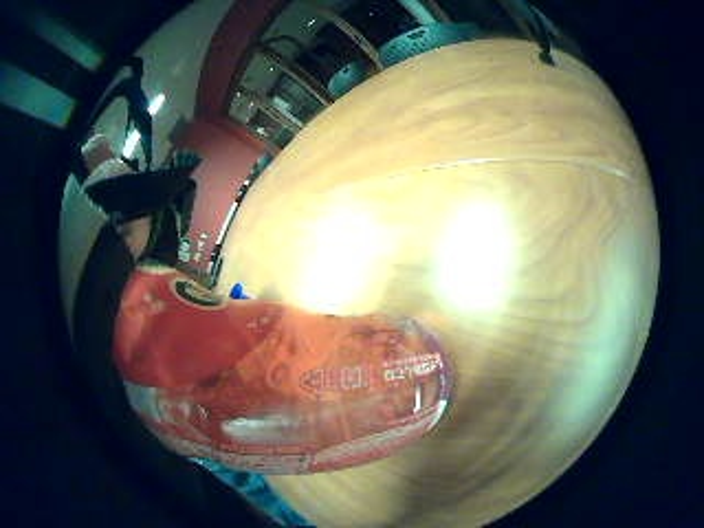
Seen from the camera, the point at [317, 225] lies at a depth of 8in.
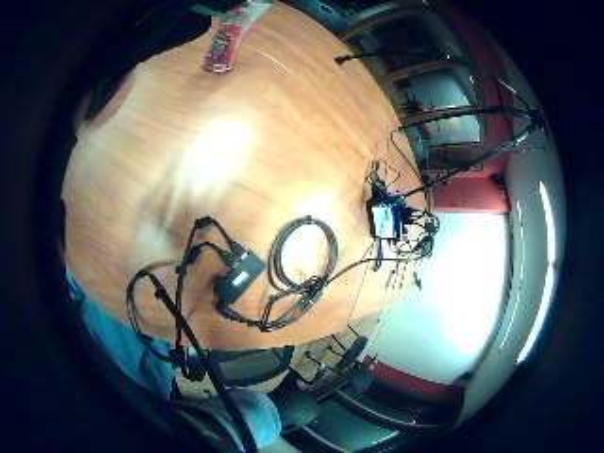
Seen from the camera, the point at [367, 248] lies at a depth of 12in.
